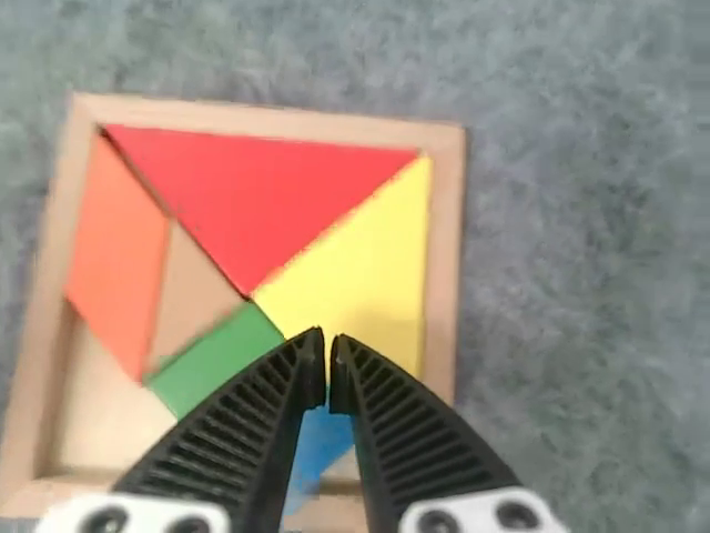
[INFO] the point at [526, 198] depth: 16.5 cm
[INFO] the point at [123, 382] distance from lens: 15.1 cm
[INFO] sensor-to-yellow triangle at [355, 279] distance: 15.0 cm
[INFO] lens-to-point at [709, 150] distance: 16.9 cm
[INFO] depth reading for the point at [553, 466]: 15.1 cm
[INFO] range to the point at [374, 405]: 10.3 cm
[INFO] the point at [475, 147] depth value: 16.7 cm
